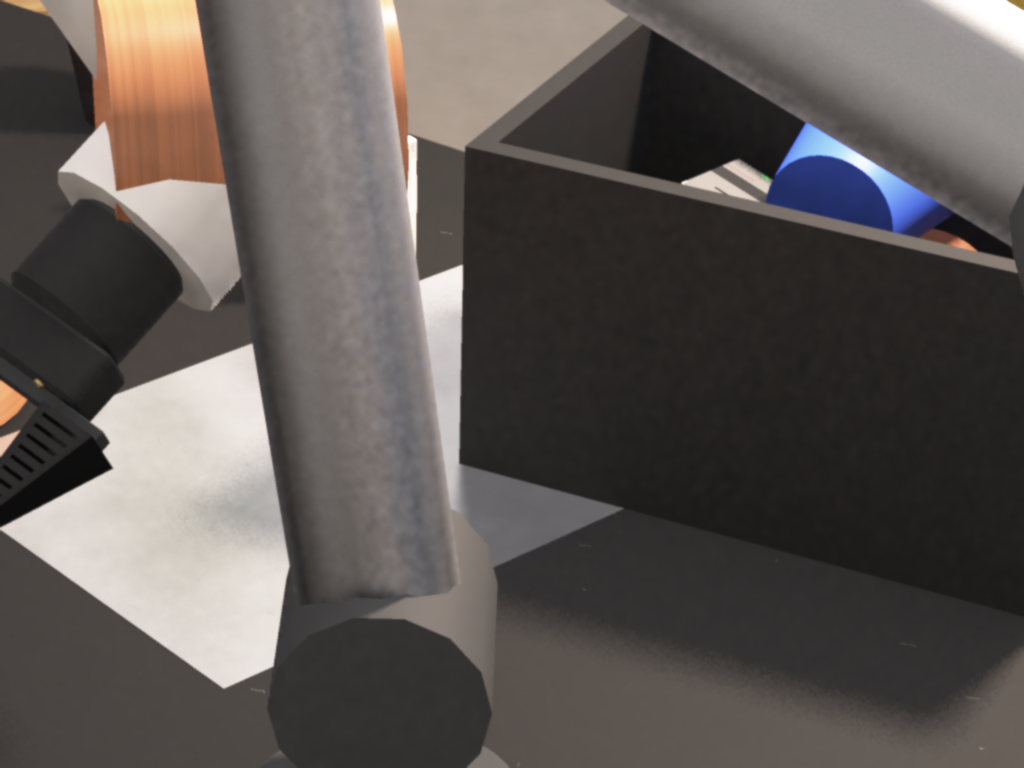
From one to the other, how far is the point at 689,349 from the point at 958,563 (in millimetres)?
157

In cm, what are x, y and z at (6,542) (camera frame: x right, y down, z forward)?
(-23.5, 7.4, 152.7)

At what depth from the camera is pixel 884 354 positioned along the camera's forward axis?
1.465m

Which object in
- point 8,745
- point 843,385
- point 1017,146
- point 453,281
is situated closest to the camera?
point 1017,146

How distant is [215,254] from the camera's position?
130.5 cm

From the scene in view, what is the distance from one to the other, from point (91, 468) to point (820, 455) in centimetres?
37.3

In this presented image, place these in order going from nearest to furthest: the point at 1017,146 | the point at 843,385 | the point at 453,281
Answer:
1. the point at 1017,146
2. the point at 843,385
3. the point at 453,281

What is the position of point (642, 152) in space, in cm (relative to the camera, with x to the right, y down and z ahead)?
(6.7, -12.0, 169.4)

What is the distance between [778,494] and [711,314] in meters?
0.093

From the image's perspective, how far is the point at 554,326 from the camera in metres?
1.540

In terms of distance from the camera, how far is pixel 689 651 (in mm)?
1461

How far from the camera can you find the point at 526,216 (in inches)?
59.85

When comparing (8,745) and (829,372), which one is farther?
(829,372)

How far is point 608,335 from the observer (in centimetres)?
152.8

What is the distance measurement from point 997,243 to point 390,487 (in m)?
0.527

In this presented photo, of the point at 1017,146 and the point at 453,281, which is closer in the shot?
the point at 1017,146

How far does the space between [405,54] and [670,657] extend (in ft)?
9.651

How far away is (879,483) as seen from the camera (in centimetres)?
149.6

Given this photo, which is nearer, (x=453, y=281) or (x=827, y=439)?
(x=827, y=439)

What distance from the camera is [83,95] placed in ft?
6.336

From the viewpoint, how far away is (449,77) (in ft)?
14.020

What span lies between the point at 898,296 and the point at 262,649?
1.056 ft

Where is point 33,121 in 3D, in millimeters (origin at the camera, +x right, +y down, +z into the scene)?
(-283, -156, 1943)
